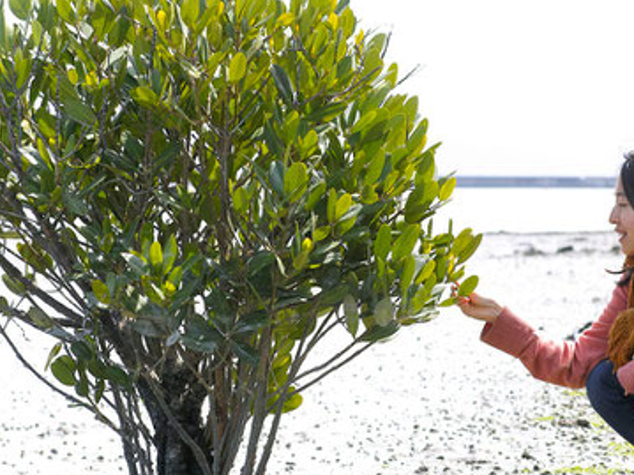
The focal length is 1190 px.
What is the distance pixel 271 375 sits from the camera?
5007mm

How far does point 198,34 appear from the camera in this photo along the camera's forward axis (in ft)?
13.8

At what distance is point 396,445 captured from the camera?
7.61m

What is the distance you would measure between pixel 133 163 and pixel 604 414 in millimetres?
2208

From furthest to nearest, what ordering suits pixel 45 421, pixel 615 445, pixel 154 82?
pixel 45 421, pixel 615 445, pixel 154 82

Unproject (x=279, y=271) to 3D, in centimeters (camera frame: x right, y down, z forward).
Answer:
(-13, 12, 418)

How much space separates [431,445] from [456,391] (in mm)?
1962

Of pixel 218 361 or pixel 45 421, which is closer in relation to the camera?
pixel 218 361

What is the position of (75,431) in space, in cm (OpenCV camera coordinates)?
(-166, 133, 831)

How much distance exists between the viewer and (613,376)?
193 inches

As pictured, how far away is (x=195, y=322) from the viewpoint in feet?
13.8

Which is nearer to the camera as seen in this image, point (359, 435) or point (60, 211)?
point (60, 211)

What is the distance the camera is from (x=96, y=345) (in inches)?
183

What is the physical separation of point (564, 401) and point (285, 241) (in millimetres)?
5023

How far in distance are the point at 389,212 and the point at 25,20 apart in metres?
1.58

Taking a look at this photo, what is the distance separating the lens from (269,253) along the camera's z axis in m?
4.14

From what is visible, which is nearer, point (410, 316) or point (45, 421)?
point (410, 316)

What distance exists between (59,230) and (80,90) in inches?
24.8

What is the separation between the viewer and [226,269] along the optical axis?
4.29 m

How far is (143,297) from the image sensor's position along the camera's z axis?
4.17m

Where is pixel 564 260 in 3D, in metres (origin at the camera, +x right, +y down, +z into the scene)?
(4.73, 0.44, 22.62)

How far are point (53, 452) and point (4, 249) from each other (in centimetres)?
307

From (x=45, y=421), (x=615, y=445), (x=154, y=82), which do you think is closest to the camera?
(x=154, y=82)
